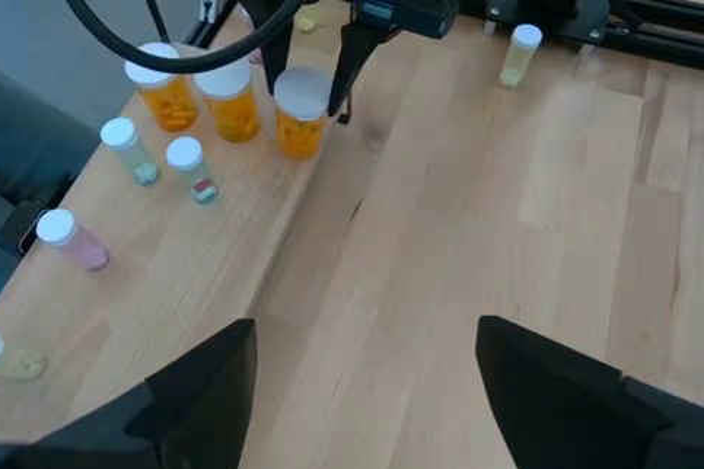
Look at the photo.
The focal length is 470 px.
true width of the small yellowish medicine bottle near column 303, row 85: 0.04m
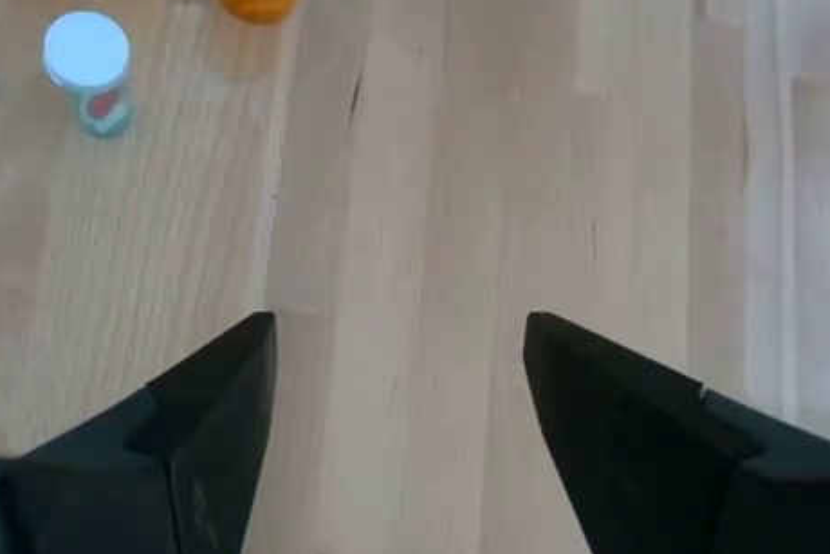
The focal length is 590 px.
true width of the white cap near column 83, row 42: 0.03m
